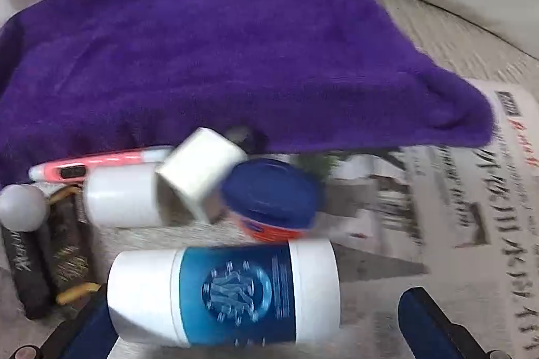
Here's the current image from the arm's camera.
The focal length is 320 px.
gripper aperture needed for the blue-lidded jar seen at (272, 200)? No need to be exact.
Edge to edge, the blue-lidded jar seen at (272, 200) spans 35 millimetres.
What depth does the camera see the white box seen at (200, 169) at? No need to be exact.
Measured from the camera, the white box seen at (200, 169) is 124 millimetres away.
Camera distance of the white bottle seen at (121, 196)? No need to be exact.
The z-distance from the camera to the white bottle seen at (121, 196) is 121 millimetres.
